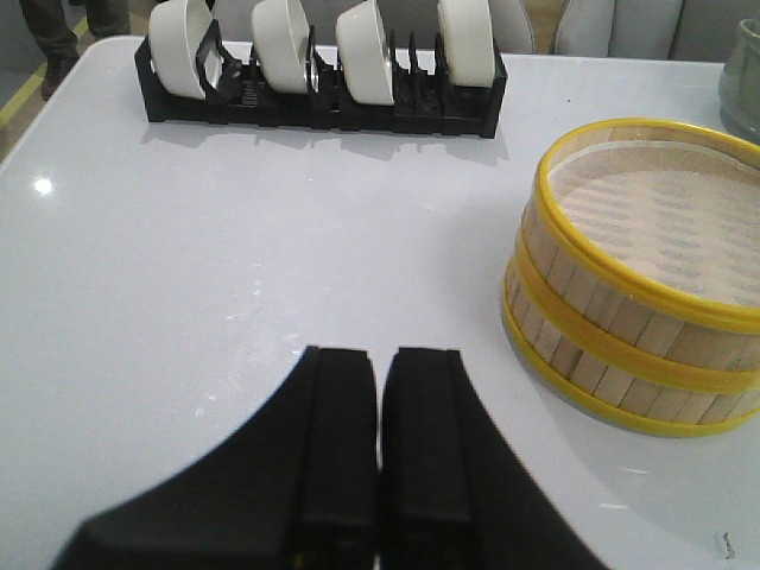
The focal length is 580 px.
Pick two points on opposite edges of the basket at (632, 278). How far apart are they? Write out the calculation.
Real size ~ 23.1 cm
Opposite edges: (631, 119), (631, 426)
Size in pixels = 426 - 119 = 307 px
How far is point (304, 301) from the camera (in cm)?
48.9
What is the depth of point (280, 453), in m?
0.08
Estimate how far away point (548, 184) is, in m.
0.39
